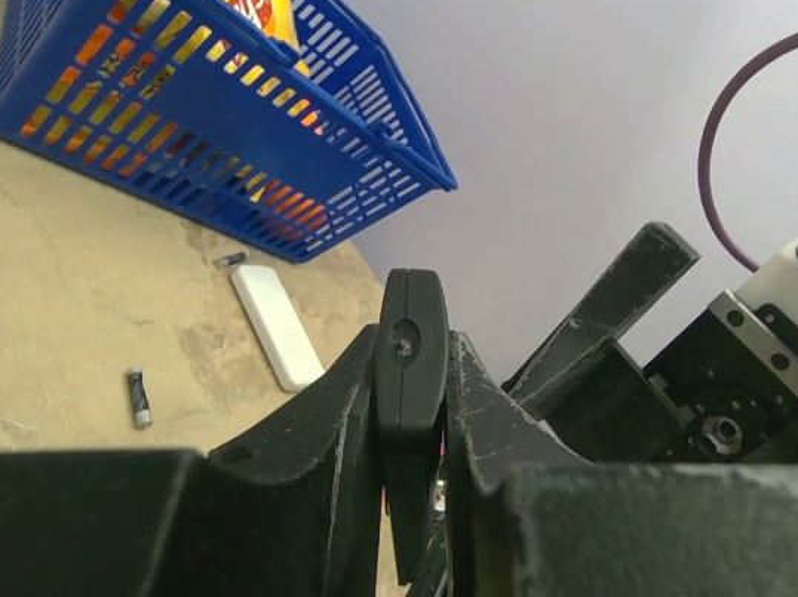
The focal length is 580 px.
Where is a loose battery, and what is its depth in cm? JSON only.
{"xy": [140, 399], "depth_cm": 39.2}
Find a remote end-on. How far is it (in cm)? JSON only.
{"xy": [276, 326], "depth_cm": 54.5}
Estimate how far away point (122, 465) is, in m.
0.033
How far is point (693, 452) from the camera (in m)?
0.220
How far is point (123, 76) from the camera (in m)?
0.416
